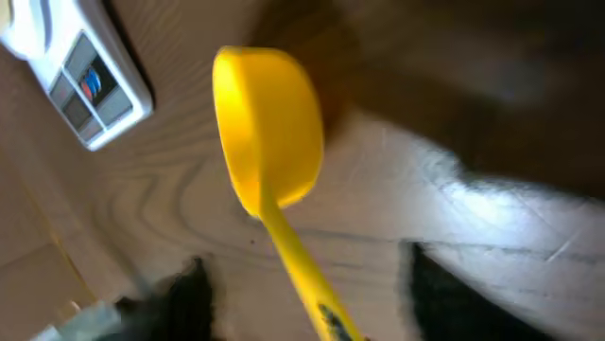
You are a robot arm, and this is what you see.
how should the end effector move to reach the scale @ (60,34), relative to itself
(a) 17.0 centimetres left; 6.8 centimetres down; 16.1 centimetres forward
(b) 17.0 centimetres right; 6.8 centimetres down; 16.1 centimetres forward
(c) 17.0 centimetres right; 6.8 centimetres up; 16.1 centimetres forward
(d) 17.0 centimetres left; 6.8 centimetres up; 16.1 centimetres forward
d
